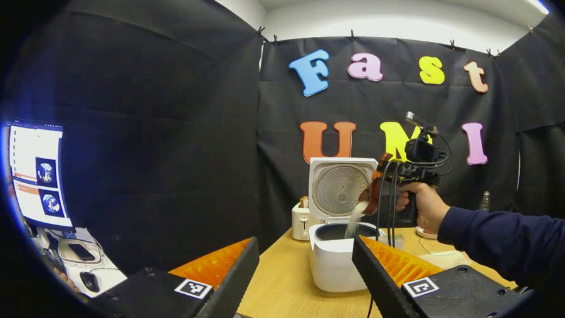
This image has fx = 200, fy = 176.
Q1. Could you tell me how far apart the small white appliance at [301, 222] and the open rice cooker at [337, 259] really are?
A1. That's roughly 41.6 cm.

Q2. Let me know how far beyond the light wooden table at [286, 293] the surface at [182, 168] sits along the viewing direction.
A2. Around 34.3 cm deeper.

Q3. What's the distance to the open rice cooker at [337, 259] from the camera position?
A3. 36.9 cm from the camera.

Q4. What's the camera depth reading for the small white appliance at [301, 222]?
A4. Depth: 78.0 cm.

